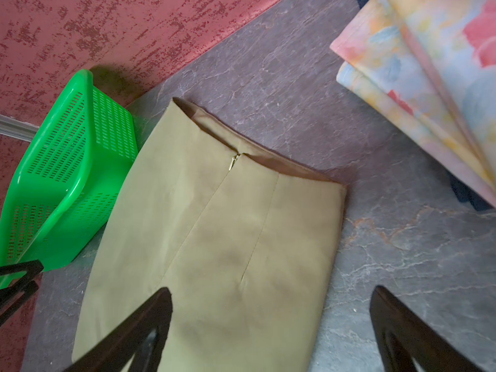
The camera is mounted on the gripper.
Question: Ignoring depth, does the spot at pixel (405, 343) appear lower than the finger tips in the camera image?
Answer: Yes

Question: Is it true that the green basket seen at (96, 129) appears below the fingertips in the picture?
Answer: No

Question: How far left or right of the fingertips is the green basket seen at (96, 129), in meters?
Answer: 0.255 to the left

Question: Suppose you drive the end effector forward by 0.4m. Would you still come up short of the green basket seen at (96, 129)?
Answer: No

